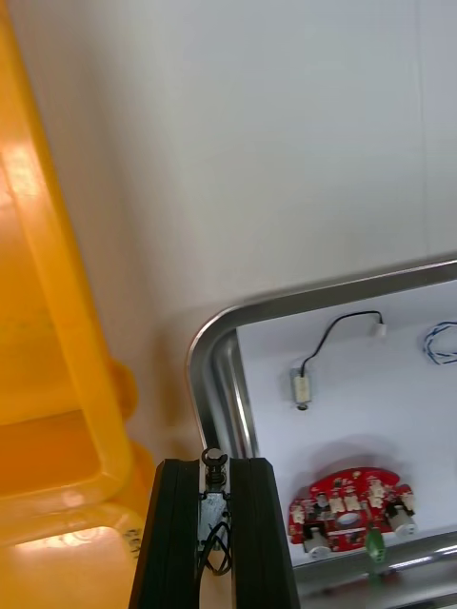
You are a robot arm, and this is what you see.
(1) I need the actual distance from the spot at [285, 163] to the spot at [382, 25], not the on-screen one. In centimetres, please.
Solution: Just about 8.9 centimetres.
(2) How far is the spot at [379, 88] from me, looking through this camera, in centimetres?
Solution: Maybe 21.1 centimetres.
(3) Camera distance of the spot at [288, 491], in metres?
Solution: Around 0.271 metres.
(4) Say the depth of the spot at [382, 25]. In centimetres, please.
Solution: Maybe 20.3 centimetres.
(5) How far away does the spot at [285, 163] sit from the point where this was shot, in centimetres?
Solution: The camera is 21.7 centimetres from the spot at [285, 163].
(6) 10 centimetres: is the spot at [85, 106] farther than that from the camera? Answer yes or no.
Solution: yes
